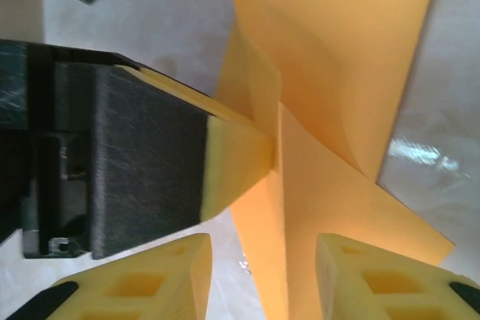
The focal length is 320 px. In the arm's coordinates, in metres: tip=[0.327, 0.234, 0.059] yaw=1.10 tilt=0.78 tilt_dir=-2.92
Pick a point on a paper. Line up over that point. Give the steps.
Paper: at (332, 16)
Where the gripper would land: (327, 222)
Gap right in the picture ~ 0.006 m
Gap up in the picture ~ 0.087 m
Picture right, in the arm's axes = (cos(yaw), sin(yaw)) = (cos(1.10), sin(1.10)) = (0.454, 0.891)
Picture up, in the arm's axes = (-sin(yaw), cos(yaw)) = (-0.891, 0.454)
Move = gap right * picture right + gap up * picture up = 0.006 * (0.454, 0.891) + 0.087 * (-0.891, 0.454) = (-0.075, 0.045) m
Goal = tip + move = (0.327, 0.234) + (-0.075, 0.045) = (0.252, 0.279) m
Length of the move = sqrt((-0.075)**2 + 0.045**2) = 0.087 m
Lined up already (within 0.02 m)? 0.087 >= 0.02, so no
